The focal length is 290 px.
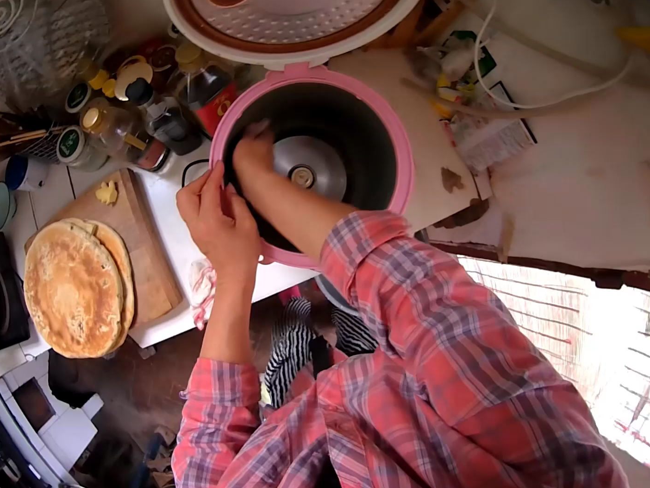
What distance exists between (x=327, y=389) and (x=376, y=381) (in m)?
0.064

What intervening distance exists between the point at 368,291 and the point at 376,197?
29.5cm

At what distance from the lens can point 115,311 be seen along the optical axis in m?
0.429

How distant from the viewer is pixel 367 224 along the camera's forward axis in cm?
24.3

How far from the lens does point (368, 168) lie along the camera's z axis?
495 millimetres

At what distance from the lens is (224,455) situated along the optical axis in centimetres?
21.6

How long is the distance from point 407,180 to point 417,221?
0.874 ft

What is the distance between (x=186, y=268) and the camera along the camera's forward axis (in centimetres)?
51.0

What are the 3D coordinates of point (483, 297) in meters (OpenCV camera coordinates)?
(0.130, 0.041, 0.204)

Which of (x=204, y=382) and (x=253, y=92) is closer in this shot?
(x=204, y=382)

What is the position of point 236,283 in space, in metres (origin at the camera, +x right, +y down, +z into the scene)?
(-0.094, 0.042, 0.290)

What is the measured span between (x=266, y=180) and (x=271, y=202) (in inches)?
1.04

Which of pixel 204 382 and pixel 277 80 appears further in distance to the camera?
pixel 277 80

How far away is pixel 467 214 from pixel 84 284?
0.892 metres

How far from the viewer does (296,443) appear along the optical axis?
20.9cm

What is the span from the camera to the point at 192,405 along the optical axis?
0.859 ft

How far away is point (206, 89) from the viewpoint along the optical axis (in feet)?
1.042

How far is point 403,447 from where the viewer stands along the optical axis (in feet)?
0.492

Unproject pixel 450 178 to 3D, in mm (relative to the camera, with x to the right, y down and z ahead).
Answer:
(283, -150, 590)

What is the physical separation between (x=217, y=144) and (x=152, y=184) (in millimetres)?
291
